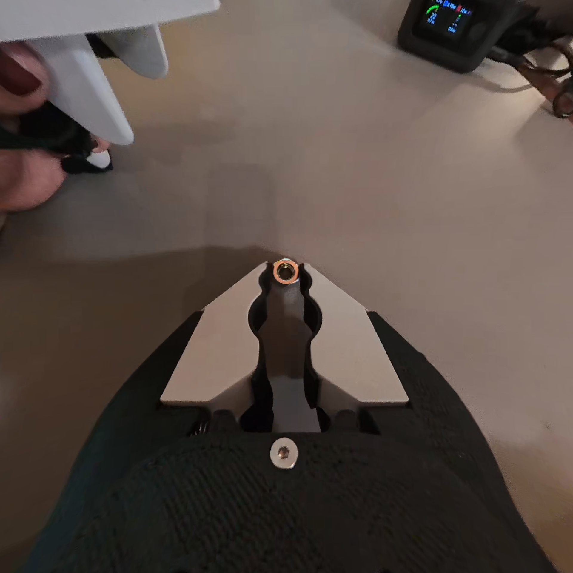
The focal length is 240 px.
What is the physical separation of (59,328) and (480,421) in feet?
0.81

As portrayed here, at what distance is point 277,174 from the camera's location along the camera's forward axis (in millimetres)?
175

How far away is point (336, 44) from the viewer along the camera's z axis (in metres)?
0.21

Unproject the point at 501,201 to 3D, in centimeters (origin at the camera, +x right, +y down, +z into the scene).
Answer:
(16.1, -6.3, 18.0)

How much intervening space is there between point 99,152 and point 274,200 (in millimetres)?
107

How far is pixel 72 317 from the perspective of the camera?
0.14 meters

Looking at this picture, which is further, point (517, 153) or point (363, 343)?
point (517, 153)

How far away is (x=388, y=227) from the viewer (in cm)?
16.9

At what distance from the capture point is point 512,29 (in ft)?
0.75

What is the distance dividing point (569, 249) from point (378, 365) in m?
0.21

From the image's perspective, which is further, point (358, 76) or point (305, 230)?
point (358, 76)

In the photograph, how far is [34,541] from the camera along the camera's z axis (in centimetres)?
11.3

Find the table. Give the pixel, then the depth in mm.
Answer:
(403, 186), 179 mm

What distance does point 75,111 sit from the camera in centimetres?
8.6

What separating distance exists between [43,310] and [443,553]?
0.648ft

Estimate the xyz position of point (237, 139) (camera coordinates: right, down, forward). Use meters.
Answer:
(-0.037, -0.110, 0.180)

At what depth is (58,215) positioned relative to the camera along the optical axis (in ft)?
0.51

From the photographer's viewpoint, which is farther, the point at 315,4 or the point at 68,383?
the point at 315,4
